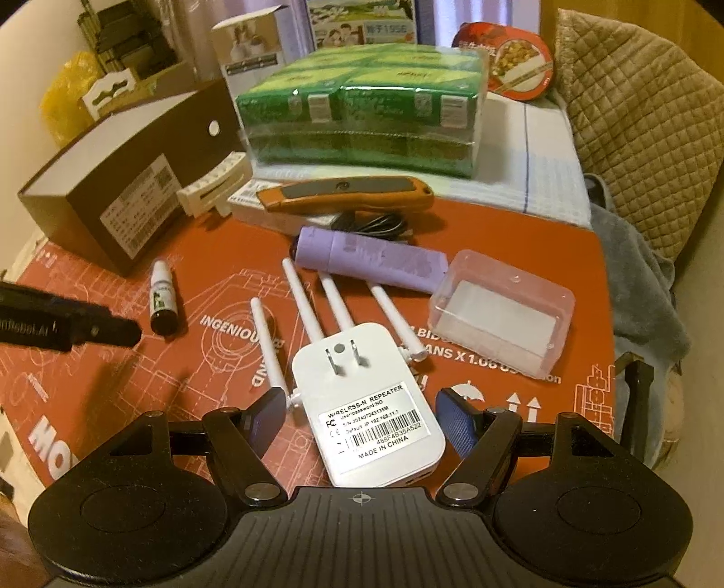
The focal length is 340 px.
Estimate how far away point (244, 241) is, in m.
0.303
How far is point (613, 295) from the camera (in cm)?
46.1
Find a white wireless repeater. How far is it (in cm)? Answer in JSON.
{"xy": [371, 407], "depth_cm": 15.6}
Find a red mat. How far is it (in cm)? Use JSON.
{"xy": [217, 299], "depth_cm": 26.3}
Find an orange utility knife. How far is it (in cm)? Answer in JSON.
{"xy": [344, 195], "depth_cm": 25.4}
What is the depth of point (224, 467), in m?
0.065
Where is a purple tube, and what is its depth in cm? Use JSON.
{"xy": [371, 263], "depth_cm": 22.6}
